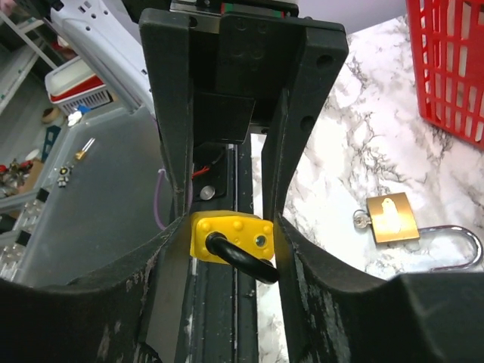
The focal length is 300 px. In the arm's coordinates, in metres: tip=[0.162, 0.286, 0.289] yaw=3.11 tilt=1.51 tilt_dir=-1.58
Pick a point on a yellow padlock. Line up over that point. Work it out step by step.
Yellow padlock: at (249, 232)
Going straight down, the gripper lands at: (240, 232)
Error right in the picture ≈ 0.003 m
Error up in the picture ≈ 0.002 m
Picture right, in the arm's axes = (cos(yaw), sin(yaw)) = (cos(3.11), sin(3.11)) = (-1.000, 0.032)
Picture up, in the arm's axes = (-sin(yaw), cos(yaw)) = (-0.032, -1.000)
Move = error right · picture right + error up · picture up = 0.003 · (-1.000, 0.032) + 0.002 · (-0.032, -1.000) = (-0.003, -0.002) m
Goal = tip + move = (0.162, 0.286) + (-0.003, -0.002) = (0.159, 0.284) m
Length of the move = √((-0.003)² + (-0.002)²) = 0.004 m
Lined up before moving (within 0.02 m)? 0.004 < 0.02, so yes
